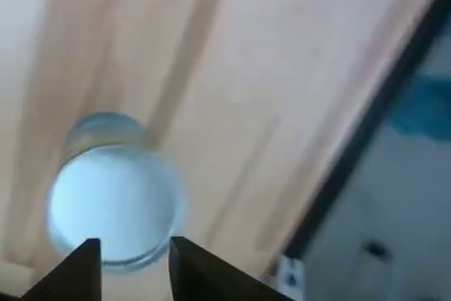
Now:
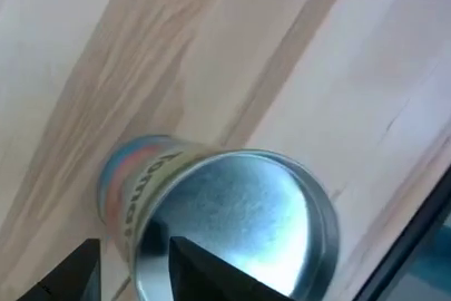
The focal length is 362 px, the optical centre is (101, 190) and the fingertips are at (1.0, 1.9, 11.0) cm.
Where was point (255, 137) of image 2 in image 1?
[180, 113]
